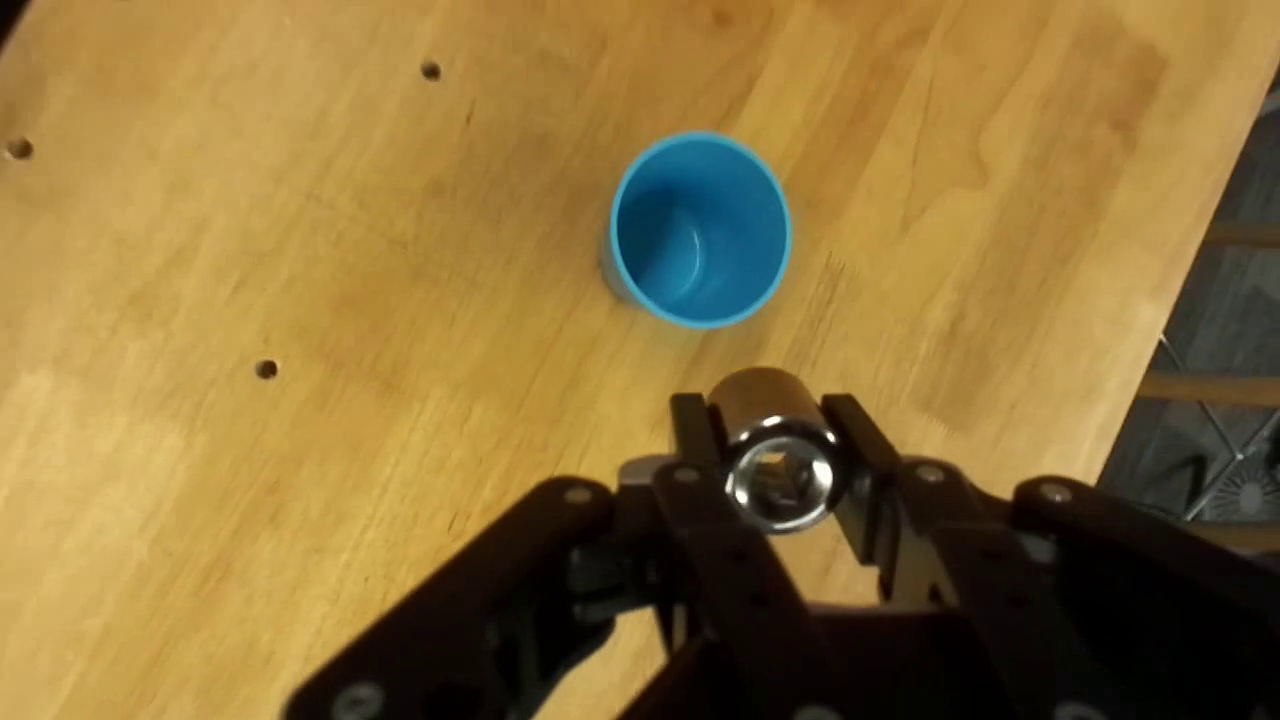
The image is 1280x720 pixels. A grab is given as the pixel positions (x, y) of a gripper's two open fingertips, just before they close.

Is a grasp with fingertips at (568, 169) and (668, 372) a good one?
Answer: No

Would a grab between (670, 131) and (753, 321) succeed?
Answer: Yes

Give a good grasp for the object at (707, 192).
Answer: [[648, 132], [743, 332]]

